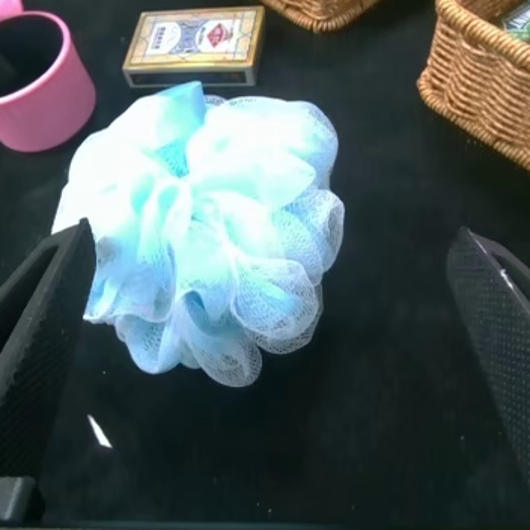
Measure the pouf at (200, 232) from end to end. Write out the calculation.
Physical size ≈ 12.4 cm
Edge pixels: (57, 208), (336, 256)
Size in pixels = √((336 − 57)² + (256 − 208)²) = 283 px
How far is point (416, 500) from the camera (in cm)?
21.7
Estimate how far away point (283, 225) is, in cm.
19.7
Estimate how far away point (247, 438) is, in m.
0.242
